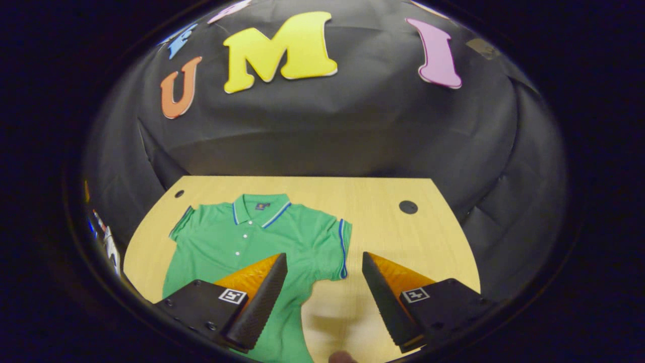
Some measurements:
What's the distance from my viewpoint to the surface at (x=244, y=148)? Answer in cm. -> roughly 49.4 centimetres
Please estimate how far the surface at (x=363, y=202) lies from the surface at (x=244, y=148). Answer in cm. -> roughly 43.1 centimetres
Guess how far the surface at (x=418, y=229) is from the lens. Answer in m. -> roughly 0.335 metres
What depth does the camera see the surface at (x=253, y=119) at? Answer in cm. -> roughly 42.1 centimetres
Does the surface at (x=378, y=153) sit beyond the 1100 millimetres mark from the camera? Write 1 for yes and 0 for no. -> 0
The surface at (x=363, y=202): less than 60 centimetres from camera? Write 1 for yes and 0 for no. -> 1
